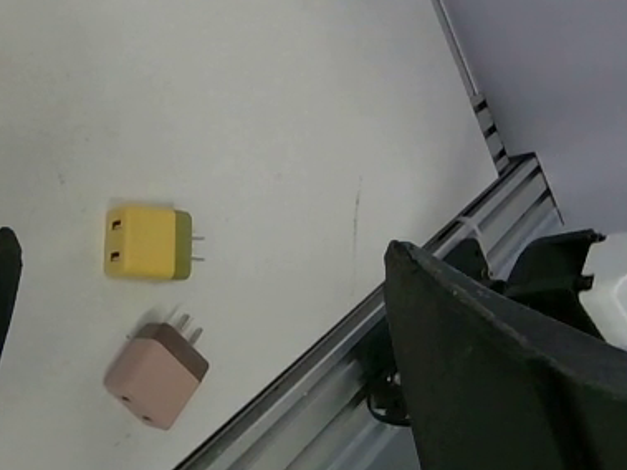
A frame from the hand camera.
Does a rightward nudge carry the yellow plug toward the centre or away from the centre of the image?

Toward the centre

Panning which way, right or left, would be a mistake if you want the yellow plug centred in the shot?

Right

